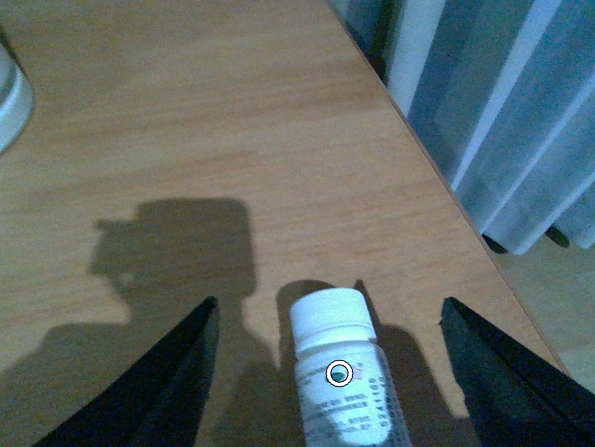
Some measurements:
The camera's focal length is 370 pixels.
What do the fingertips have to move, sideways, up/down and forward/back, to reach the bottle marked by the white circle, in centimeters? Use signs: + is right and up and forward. [0.5, -2.5, -0.1]
